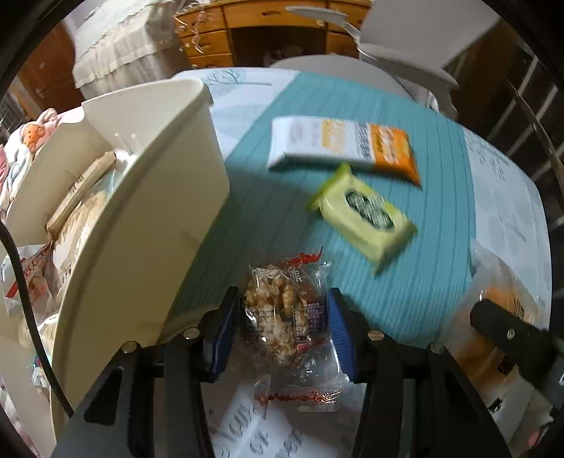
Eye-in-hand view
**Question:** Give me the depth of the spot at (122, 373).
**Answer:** 4.9 centimetres

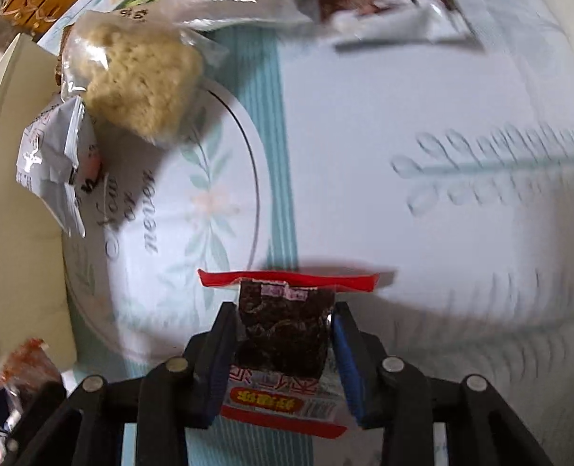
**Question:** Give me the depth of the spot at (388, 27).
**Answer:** 11.2 centimetres

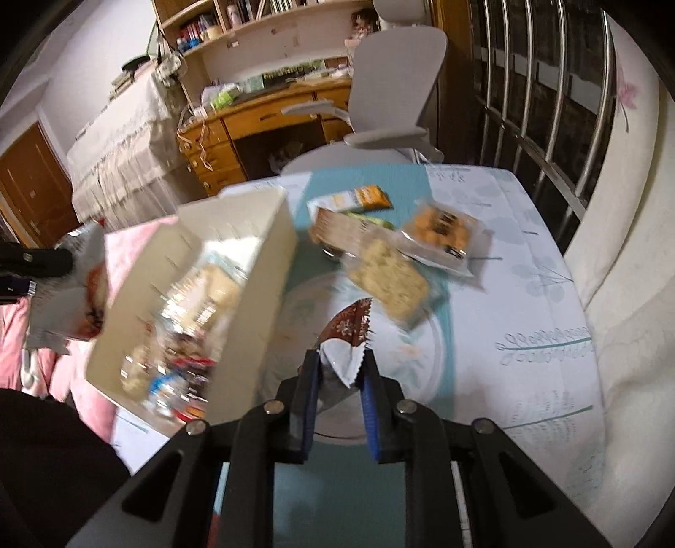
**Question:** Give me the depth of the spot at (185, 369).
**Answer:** 23.9 centimetres

